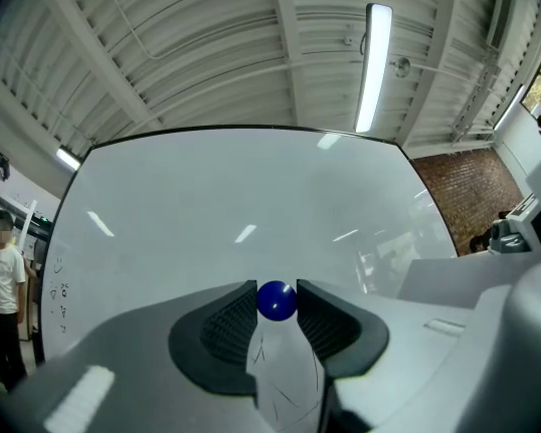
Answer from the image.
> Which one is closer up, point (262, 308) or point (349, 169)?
Point (262, 308), I think.
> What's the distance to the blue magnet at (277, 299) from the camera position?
It's 9.6 cm away.
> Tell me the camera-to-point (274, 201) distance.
Somewhere near 29.8 cm.
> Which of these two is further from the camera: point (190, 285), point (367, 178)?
That's point (367, 178).
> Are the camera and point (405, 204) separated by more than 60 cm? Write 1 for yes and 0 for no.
0
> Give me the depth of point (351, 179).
Maybe 35.2 cm.
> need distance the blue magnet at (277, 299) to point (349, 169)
Estimated: 38.9 cm.
